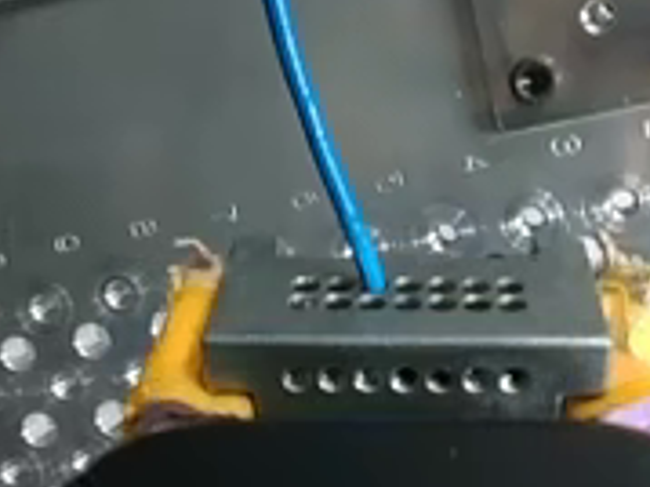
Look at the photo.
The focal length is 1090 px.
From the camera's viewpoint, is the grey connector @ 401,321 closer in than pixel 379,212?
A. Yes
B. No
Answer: A
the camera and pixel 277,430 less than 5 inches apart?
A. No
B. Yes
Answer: B
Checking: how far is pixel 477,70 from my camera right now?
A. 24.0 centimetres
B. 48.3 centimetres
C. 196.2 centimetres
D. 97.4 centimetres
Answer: A
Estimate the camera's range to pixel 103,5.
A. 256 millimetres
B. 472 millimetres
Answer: A
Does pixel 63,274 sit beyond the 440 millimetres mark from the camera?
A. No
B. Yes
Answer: A
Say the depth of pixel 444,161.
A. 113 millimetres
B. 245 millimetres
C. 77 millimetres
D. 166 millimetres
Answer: B
